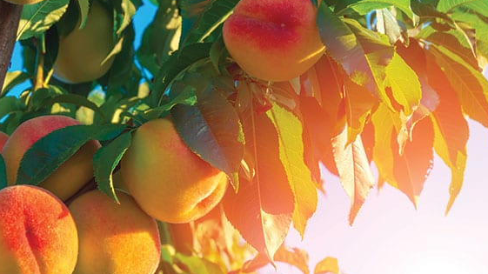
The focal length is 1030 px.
To fit around the red-tinged leaf @ <265, 182>, the fingers should spread 1.7 inches.
From the viewpoint of this photo, the peach cluster @ <91, 218> is 27.4 inches away.
